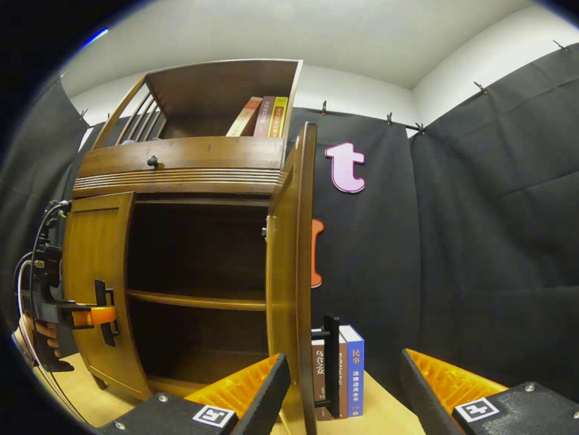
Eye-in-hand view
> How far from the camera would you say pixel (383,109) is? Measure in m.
~1.938 meters
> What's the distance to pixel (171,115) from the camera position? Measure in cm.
~94.8 centimeters
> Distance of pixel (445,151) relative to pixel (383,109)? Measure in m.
~1.255 meters
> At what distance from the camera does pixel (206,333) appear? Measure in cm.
~79.1 centimeters
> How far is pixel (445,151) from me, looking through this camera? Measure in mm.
~964 millimeters
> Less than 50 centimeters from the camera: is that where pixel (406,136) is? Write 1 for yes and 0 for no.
0
